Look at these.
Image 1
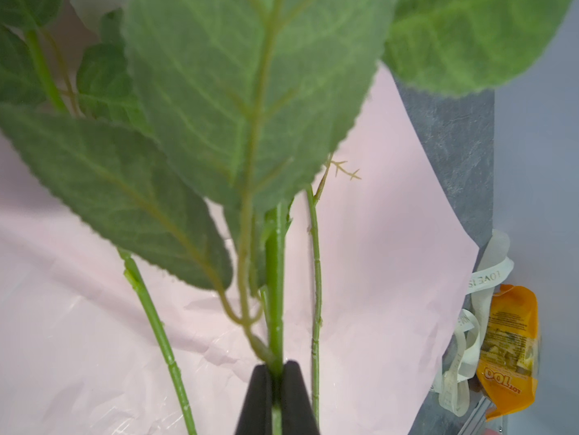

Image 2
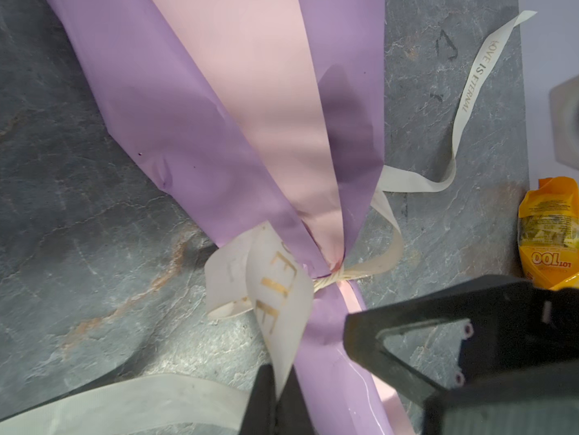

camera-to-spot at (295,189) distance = 16 centimetres
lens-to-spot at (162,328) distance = 17 centimetres
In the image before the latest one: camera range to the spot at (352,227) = 25 centimetres
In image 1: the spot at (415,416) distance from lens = 35 centimetres
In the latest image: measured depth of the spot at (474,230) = 40 centimetres
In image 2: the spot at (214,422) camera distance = 19 centimetres
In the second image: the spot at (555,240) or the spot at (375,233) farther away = the spot at (555,240)
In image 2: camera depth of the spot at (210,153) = 13 centimetres
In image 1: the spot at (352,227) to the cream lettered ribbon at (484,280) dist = 27 centimetres
